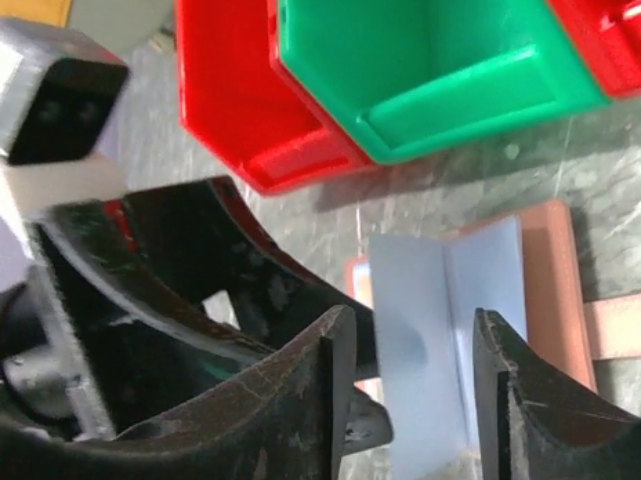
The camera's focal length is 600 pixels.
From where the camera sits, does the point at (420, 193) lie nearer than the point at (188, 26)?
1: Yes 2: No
1
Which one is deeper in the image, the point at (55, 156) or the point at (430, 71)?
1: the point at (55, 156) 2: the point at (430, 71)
2
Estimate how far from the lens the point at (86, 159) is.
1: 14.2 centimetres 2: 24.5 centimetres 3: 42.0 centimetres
2
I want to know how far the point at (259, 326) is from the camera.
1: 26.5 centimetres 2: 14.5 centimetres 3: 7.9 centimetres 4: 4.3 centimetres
1
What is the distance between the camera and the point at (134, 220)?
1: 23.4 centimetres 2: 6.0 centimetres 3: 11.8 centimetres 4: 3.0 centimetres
1
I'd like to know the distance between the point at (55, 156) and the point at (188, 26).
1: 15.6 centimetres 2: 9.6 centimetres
1
